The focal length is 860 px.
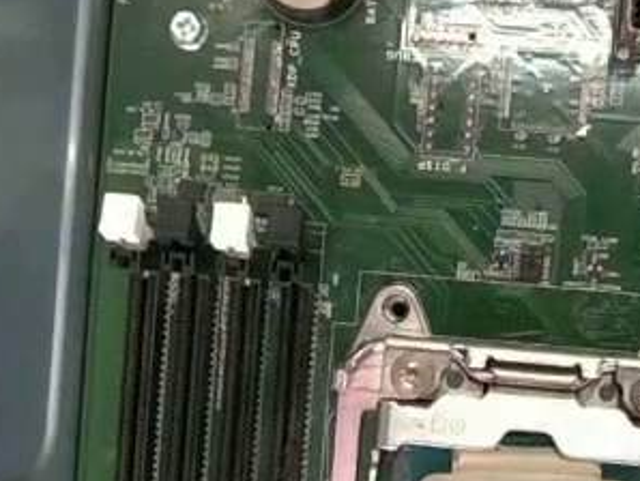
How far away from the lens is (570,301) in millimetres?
163

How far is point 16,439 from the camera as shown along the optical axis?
0.533 feet

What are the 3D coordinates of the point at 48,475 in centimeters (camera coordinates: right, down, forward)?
(-5.2, 4.6, 17.2)

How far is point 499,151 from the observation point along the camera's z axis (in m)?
0.17

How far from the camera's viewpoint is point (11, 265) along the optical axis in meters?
0.16

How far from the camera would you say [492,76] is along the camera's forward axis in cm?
17.0

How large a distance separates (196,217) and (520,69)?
69 millimetres

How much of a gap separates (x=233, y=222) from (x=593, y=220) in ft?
0.23

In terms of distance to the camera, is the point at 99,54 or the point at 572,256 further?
the point at 99,54

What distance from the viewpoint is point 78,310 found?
178 mm

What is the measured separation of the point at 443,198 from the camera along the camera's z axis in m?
0.17

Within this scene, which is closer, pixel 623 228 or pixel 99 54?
pixel 623 228

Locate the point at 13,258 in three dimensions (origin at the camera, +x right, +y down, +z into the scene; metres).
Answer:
(-0.053, 0.004, 0.161)

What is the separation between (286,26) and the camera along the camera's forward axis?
0.587 ft

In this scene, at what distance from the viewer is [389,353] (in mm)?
163

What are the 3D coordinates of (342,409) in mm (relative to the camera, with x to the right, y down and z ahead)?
(4, 33, 168)

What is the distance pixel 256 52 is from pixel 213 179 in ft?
0.09

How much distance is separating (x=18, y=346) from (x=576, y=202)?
108 millimetres

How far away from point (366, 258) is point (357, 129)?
26 millimetres

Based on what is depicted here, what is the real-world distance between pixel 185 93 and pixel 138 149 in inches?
0.58
